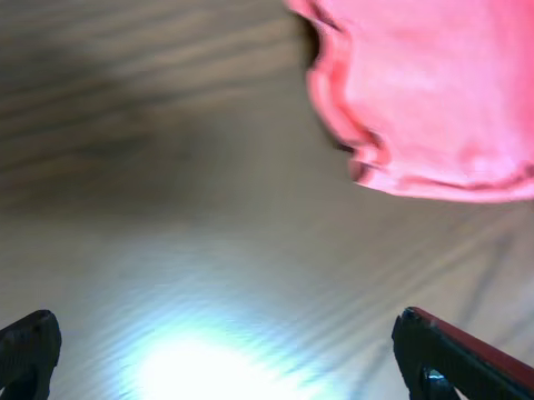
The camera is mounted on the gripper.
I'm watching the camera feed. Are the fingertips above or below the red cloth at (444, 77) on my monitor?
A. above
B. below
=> B
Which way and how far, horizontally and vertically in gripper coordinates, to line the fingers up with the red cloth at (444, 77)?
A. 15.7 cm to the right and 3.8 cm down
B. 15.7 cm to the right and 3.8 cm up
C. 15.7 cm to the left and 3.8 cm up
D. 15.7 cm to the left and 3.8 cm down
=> B
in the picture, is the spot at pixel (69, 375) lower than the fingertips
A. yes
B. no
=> A
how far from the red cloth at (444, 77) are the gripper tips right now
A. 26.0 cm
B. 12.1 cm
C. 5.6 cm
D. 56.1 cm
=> A
